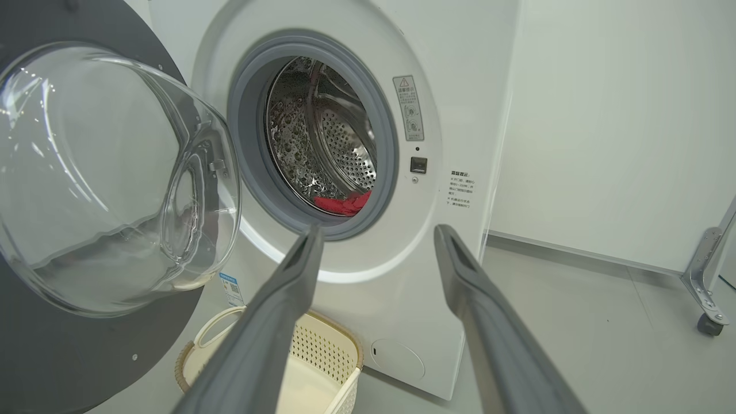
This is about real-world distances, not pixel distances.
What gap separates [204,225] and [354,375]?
310 mm

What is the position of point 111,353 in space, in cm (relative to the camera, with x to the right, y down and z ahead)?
(-27.1, 13.2, 28.8)

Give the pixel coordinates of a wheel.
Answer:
[710, 326]

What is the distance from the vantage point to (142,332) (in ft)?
1.095

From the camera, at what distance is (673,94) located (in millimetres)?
592

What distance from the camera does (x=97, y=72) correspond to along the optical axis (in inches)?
10.09

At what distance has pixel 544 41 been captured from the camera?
0.657 meters

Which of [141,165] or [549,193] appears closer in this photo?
[141,165]

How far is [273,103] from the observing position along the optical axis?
0.520 meters

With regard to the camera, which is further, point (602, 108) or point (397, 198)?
point (602, 108)

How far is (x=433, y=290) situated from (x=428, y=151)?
0.200m

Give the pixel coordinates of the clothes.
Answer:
[345,203]

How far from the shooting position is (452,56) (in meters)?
0.285

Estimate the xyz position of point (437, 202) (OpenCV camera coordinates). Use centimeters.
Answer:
(9.1, -3.5, 35.9)

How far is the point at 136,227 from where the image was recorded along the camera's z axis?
28.3 cm

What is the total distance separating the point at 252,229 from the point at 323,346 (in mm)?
271

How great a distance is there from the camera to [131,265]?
27.7 cm

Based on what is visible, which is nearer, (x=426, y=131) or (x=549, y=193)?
(x=426, y=131)

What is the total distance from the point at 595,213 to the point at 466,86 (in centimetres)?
71.8
